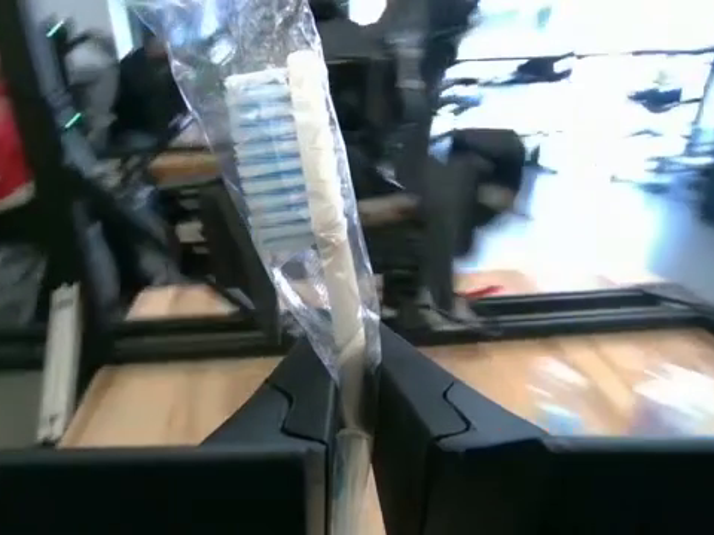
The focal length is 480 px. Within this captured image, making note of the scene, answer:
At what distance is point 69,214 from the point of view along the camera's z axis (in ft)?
1.450

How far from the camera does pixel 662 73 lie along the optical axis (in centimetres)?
379.4

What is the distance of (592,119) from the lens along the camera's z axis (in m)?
4.018

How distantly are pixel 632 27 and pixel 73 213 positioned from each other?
172.82 inches

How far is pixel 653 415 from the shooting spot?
1.578 feet

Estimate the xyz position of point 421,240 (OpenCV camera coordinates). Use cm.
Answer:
(6.5, -2.8, 50.7)

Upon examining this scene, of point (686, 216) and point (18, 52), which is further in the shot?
point (686, 216)

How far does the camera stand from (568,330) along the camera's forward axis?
23.37 inches

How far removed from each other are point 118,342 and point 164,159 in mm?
1006

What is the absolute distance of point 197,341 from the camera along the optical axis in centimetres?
54.5

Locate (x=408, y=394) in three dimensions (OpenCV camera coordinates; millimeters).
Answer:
(7, 19, 72)

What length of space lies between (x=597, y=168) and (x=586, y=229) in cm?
126.9

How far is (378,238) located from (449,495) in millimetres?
464

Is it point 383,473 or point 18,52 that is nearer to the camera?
point 383,473

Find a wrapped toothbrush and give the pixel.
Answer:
(298, 193)

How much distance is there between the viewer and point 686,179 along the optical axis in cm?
366.4

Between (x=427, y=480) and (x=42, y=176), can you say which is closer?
(x=427, y=480)

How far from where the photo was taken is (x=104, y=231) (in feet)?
1.614
